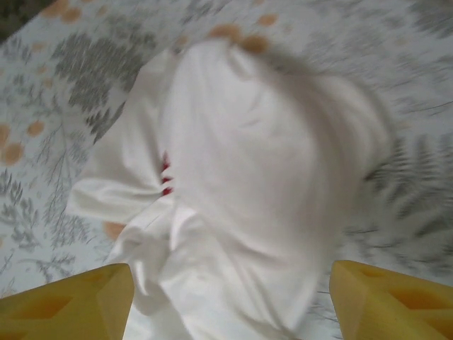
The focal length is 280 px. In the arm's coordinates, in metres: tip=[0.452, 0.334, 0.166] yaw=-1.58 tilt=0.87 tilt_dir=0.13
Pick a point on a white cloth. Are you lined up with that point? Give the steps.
White cloth: at (271, 151)
Where the gripper would land if it went straight down: (253, 283)
Error right in the picture ≈ 0.018 m
Error up in the picture ≈ 0.083 m
Picture right, in the arm's axes = (cos(yaw), sin(yaw)) = (cos(-1.58), sin(-1.58)) = (-0.009, -1.000)
Picture up, in the arm's axes = (-sin(yaw), cos(yaw)) = (1.000, -0.009)
Move = error right × picture right + error up × picture up = 0.018 × (-0.009, -1.000) + 0.083 × (1.000, -0.009) = (0.083, -0.019) m
New position = tip + move = (0.452, 0.334) + (0.083, -0.019) = (0.535, 0.315) m
Distance to move = √(0.083² + (-0.019)²) = 0.085 m
Lined up (within 0.02 m)? 0.085 ≥ 0.02, so no
